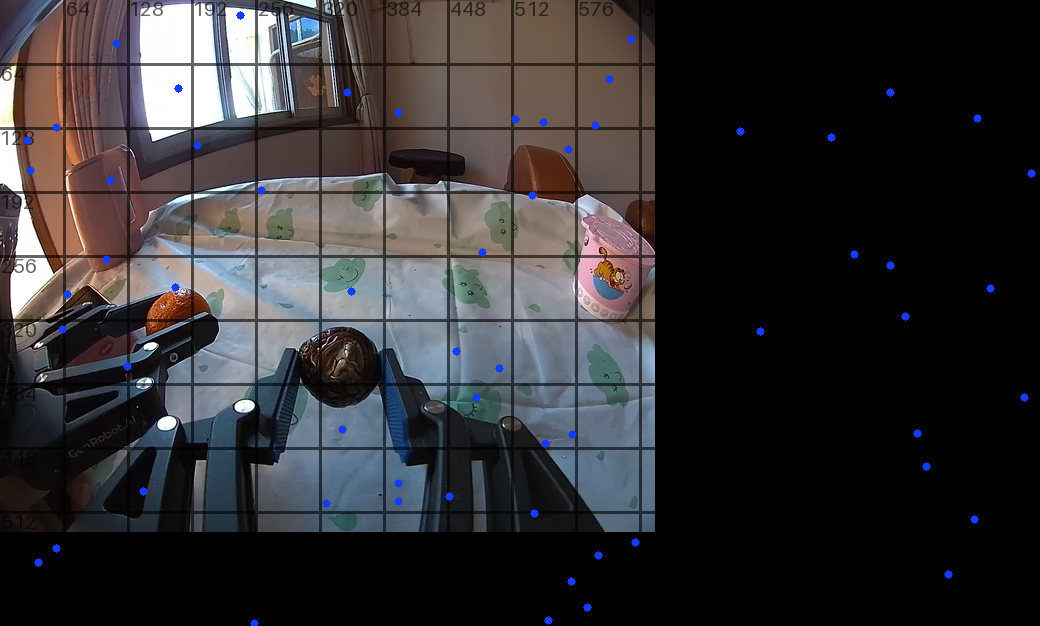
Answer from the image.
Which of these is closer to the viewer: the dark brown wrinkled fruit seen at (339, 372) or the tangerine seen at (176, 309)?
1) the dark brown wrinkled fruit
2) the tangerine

1

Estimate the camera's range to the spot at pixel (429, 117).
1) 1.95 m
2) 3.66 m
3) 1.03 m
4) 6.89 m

1

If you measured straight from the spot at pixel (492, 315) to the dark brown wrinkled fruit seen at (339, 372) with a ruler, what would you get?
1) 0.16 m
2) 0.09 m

1

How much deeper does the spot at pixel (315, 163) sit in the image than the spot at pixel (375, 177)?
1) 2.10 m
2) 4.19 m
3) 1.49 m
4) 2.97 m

3

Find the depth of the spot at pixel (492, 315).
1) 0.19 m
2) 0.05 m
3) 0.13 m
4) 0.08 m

1

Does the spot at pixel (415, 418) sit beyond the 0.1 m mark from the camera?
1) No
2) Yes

1

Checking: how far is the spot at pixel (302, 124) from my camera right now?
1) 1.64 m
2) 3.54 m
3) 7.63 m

1

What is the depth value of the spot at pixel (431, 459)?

0.06 m

